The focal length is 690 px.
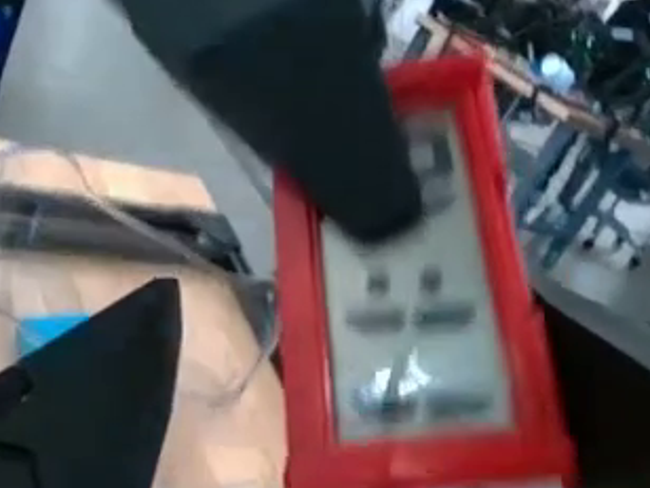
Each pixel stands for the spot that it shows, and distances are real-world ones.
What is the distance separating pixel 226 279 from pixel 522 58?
3.147 metres

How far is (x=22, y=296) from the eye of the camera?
0.546 metres

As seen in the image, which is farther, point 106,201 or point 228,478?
point 106,201

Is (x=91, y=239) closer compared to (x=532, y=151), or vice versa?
(x=91, y=239)

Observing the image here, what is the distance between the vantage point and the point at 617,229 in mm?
4247

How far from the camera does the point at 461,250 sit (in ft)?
0.324

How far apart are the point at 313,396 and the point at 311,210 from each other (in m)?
0.026

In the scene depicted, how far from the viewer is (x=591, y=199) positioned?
366.4cm

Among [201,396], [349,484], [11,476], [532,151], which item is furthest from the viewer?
[532,151]

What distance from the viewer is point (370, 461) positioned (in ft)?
0.298

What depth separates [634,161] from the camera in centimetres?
364.0

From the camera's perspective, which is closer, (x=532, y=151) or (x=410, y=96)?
(x=410, y=96)

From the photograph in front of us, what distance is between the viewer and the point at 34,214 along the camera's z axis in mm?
615

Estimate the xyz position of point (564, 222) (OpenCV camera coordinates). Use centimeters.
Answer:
(126.6, -12.0, 370.3)

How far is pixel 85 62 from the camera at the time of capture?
3187 mm

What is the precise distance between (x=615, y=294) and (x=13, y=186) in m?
3.643

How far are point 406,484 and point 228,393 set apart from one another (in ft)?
1.627

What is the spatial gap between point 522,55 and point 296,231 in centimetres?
365.5

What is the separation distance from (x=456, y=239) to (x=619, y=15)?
3.970 m

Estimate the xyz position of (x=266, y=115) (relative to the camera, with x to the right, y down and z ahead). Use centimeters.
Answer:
(-0.8, -1.8, 9.2)

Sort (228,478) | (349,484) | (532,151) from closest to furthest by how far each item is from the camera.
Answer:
1. (349,484)
2. (228,478)
3. (532,151)

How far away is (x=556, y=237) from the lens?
3.743 m

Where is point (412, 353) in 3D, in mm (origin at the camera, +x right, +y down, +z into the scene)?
(12, 15, 95)
